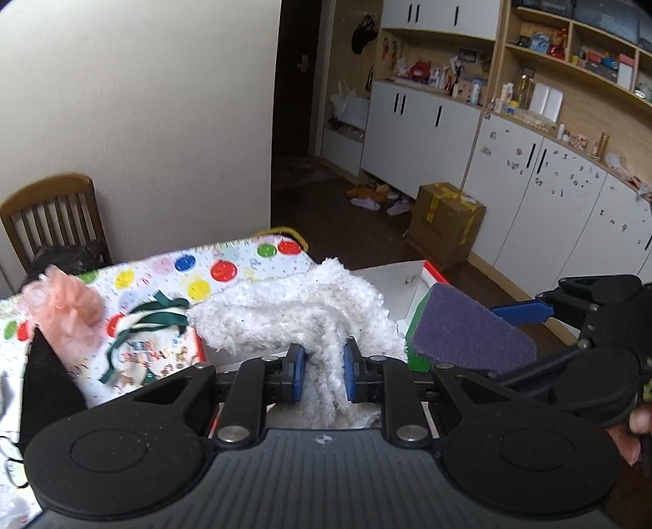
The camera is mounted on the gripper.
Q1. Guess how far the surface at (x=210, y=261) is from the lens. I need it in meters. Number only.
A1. 0.492

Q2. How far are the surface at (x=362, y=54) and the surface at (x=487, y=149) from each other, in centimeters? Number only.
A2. 168.5

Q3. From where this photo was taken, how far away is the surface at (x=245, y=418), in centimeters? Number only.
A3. 6.6

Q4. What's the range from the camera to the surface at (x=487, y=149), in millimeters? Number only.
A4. 1510

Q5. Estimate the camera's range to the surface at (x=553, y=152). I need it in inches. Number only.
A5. 46.0

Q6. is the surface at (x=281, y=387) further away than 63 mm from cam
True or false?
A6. true

